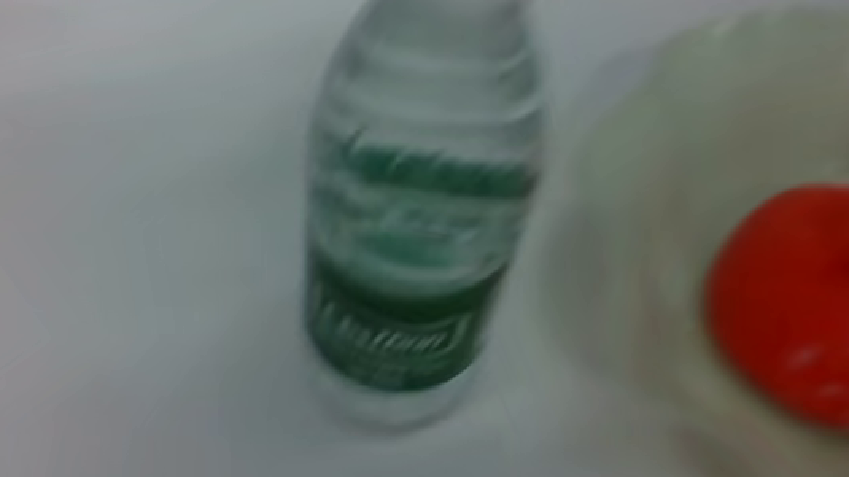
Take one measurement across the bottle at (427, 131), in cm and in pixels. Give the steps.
Physical span ≈ 5.4 cm
Opposite edges: (312, 126), (539, 137)
Apparent span = √((539 − 312)² + (137 − 126)²) = 227 px
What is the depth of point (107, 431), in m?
0.297
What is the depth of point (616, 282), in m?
0.346
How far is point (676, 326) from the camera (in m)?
0.335
